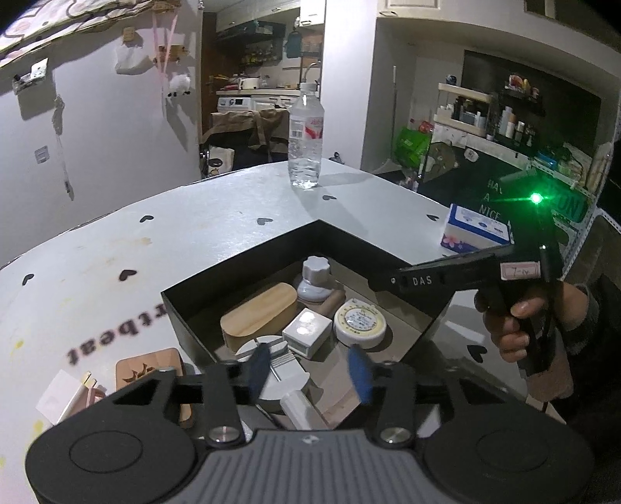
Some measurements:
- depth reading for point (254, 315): 26.1 centimetres.
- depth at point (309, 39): 182.4 centimetres.
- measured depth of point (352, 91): 153.2 centimetres.
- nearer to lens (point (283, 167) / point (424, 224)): Point (424, 224).
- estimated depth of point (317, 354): 26.0 centimetres.
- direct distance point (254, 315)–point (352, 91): 180.8 centimetres.
